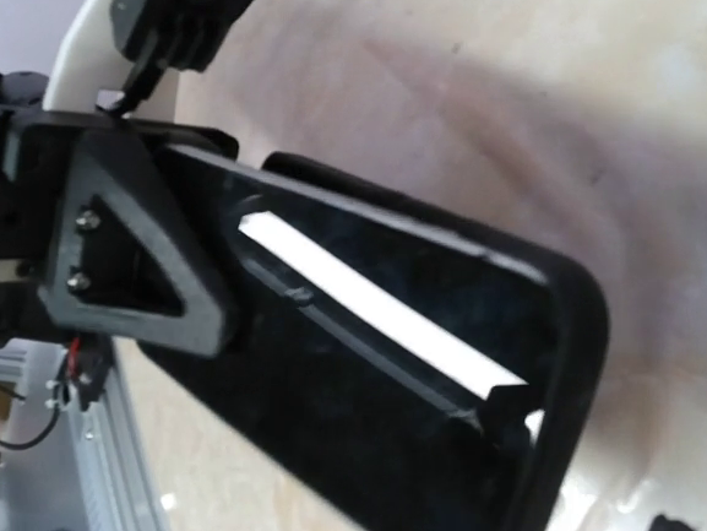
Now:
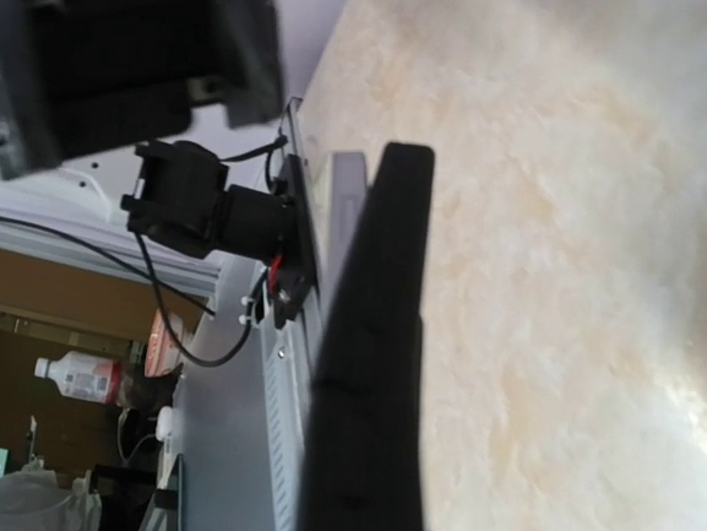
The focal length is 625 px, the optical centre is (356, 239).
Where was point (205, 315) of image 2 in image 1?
[15, 401]
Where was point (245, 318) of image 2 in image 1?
[53, 402]
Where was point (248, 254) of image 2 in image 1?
[47, 339]
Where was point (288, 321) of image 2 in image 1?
[92, 403]
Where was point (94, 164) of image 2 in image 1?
out of view
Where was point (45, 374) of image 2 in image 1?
out of view
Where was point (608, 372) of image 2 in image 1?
hidden
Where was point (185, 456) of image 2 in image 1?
out of view
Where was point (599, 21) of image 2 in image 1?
[333, 115]
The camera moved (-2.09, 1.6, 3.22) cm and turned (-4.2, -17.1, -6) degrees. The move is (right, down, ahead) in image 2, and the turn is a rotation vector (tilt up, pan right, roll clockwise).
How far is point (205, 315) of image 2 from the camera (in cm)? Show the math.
Same point in image 1: (15, 401)
Lens distortion: too large to triangulate
Depth by eye ≈ 88.1 cm
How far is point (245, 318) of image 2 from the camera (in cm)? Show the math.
Same point in image 1: (53, 402)
Lens distortion: too large to triangulate
Depth by eye ≈ 62.4 cm
